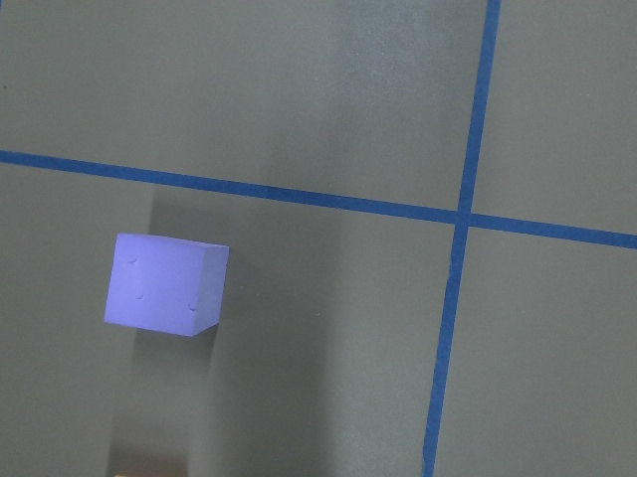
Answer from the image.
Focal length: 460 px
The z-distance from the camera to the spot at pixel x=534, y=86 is 347 mm.
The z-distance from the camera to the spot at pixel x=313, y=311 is 357 mm.
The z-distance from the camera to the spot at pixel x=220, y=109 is 365 mm.
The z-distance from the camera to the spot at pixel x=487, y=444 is 345 mm.
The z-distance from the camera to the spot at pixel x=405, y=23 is 355 mm.
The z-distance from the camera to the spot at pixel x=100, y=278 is 370 mm.
